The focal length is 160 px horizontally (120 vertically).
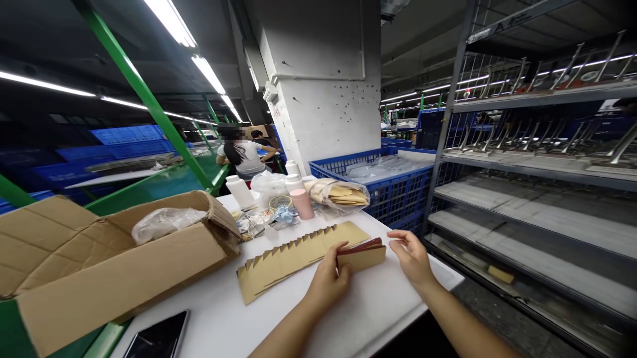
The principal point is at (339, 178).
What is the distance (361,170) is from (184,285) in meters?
0.907

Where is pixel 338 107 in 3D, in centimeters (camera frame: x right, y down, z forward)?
(-0.7, -64.3, 109.6)

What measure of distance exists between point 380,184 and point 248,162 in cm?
148.3

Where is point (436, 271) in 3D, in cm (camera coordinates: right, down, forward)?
(20.6, 26.0, 33.8)

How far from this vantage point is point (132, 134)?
213.3 cm

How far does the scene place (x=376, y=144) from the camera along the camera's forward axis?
132.3cm

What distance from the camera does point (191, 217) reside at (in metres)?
0.475

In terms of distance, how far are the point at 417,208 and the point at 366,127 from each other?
34.13 inches

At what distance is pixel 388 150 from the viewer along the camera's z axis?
148.4 cm

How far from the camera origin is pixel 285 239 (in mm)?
490

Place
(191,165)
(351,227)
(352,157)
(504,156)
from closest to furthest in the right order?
(351,227), (504,156), (191,165), (352,157)

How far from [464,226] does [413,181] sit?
0.484m

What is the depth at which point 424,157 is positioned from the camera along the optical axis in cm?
112.6

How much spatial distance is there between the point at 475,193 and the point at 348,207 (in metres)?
0.703

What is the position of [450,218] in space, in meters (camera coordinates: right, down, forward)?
(0.677, 0.321, 0.966)

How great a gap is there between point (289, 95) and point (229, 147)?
44.05 inches

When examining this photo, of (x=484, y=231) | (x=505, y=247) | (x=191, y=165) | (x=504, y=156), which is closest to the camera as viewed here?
(x=504, y=156)

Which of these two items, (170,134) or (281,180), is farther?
(170,134)

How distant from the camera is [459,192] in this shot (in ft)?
2.665

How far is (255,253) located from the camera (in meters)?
0.429

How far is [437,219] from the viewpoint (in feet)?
3.115

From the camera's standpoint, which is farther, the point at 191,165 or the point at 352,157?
the point at 352,157

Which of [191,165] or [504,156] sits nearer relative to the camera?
[504,156]
